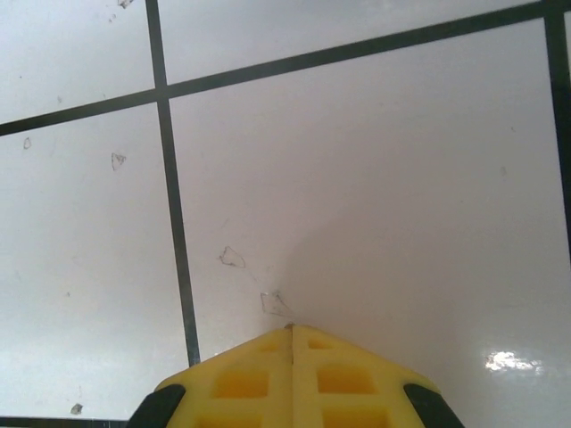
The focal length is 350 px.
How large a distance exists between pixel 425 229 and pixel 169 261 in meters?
0.07

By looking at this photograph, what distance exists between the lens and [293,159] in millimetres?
94

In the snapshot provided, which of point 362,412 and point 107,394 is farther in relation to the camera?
point 107,394

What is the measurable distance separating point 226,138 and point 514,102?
0.07m

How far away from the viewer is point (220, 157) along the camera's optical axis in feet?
0.33

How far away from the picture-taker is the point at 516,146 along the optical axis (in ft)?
0.27

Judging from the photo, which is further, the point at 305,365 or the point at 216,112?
the point at 216,112

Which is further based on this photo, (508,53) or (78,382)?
(78,382)

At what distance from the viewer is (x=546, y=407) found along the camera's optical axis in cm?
8.2

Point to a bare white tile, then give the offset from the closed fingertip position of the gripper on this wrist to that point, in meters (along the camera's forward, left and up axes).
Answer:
(375,178), offset (-0.004, -0.021, 0.044)

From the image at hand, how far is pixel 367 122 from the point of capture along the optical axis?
0.292ft

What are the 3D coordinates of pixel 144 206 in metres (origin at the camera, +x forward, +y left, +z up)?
(0.106, 0.042, 0.003)

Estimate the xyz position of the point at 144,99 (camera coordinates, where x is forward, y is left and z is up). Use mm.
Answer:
(104, 42, 35)

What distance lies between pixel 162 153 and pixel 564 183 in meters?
0.10

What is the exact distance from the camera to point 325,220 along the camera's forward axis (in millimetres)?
93

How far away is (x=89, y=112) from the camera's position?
0.11 m

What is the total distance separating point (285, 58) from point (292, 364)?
76 mm

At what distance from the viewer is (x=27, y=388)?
0.391 feet
